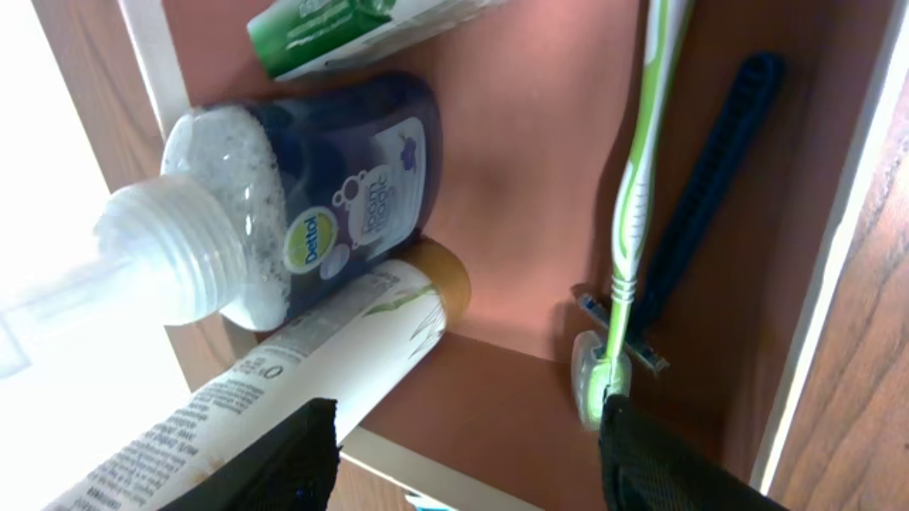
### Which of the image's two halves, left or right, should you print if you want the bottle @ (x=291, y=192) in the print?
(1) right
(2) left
2

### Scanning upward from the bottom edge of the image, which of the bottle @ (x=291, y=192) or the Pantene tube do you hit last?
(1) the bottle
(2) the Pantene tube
1

